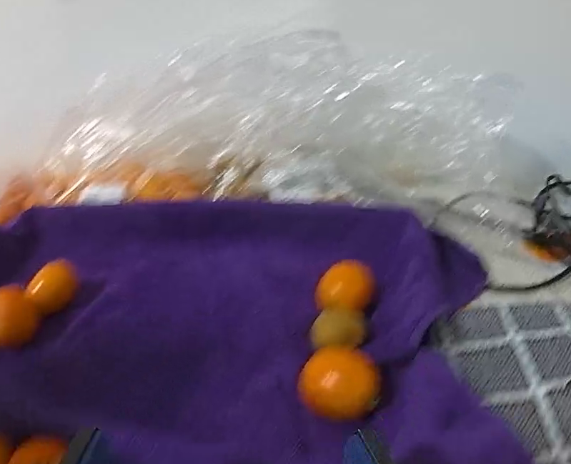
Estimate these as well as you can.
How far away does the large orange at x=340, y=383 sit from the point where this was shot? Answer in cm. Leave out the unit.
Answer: 18
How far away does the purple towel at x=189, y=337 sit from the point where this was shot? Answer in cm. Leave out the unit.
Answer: 25
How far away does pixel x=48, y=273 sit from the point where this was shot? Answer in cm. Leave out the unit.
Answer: 27
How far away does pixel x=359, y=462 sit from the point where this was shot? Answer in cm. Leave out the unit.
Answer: 9
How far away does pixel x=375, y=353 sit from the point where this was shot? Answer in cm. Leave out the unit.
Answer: 22
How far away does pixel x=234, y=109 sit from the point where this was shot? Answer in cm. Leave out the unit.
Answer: 41
